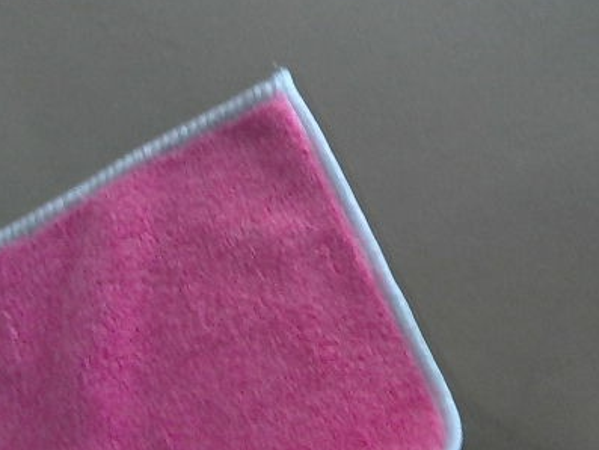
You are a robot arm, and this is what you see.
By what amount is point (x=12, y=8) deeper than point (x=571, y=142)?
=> 0.055m.
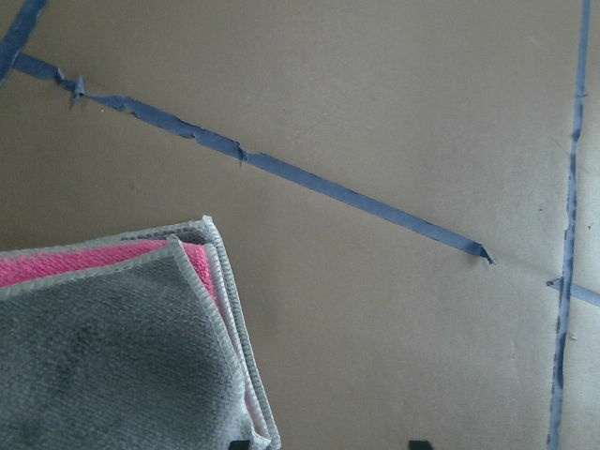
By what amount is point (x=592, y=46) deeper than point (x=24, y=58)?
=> 0.191m.
